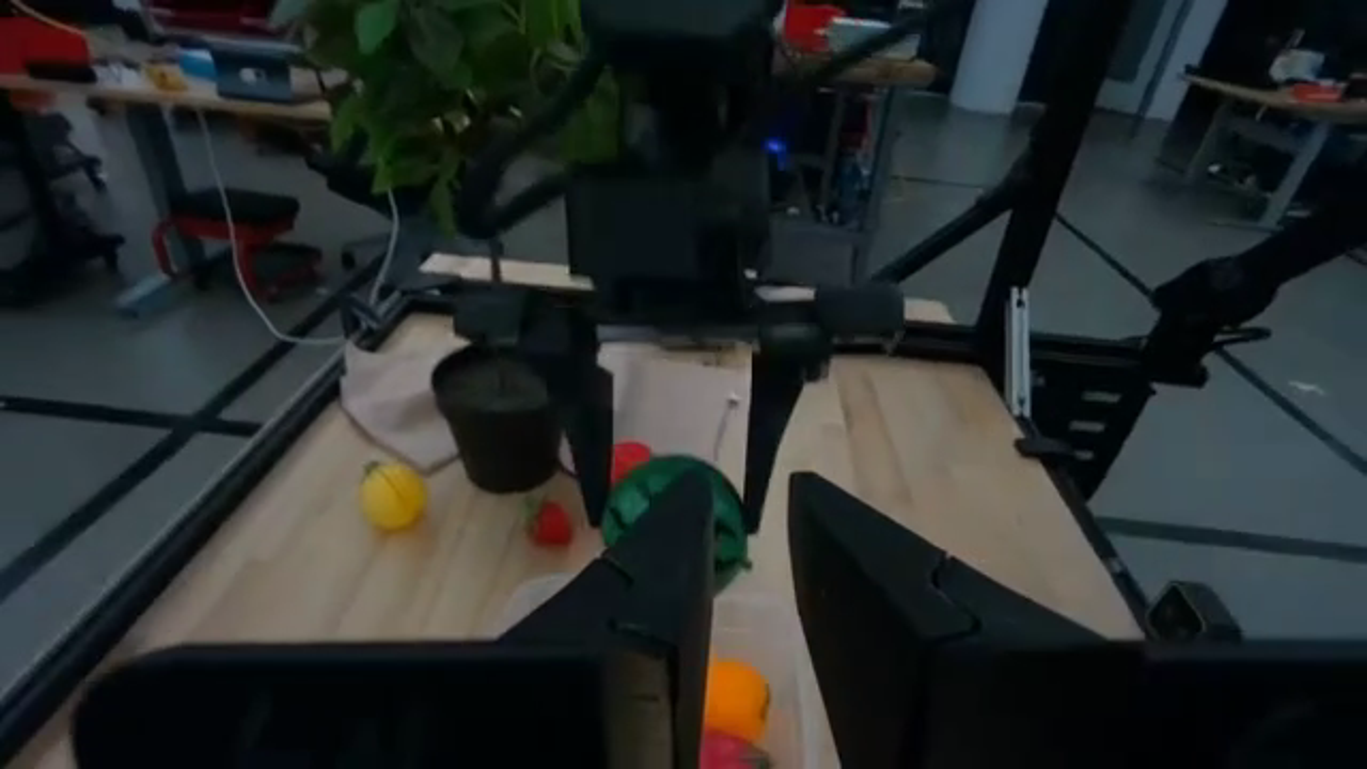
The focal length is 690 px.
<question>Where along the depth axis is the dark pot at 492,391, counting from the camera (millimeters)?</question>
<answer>582</answer>
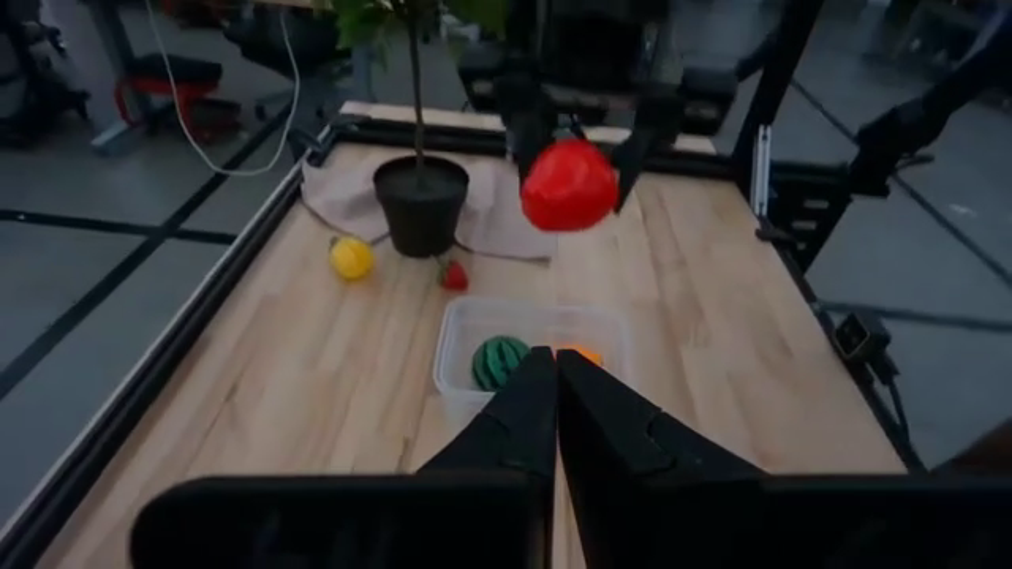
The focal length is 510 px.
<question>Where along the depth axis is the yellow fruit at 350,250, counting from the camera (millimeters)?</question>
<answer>617</answer>
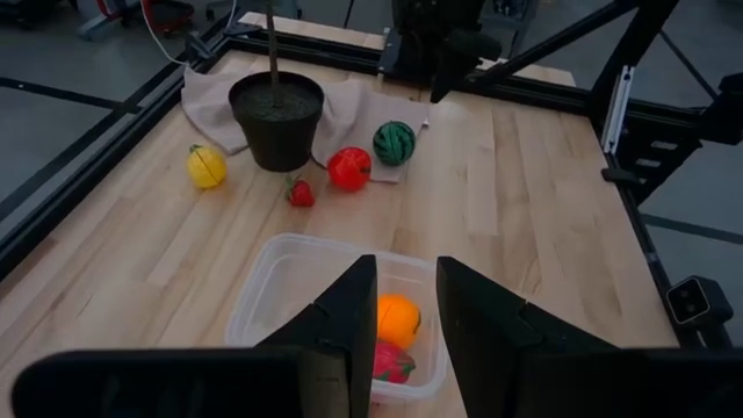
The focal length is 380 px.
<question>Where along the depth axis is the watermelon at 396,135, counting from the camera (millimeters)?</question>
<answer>525</answer>
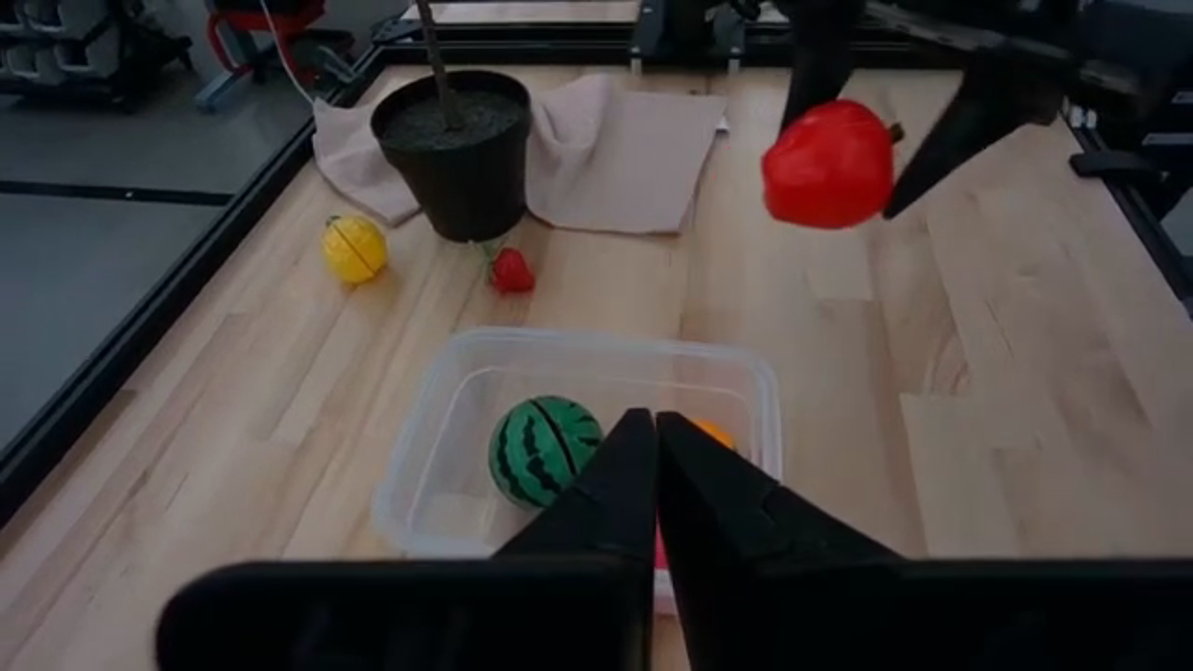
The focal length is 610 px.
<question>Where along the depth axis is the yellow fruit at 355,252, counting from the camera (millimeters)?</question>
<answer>454</answer>
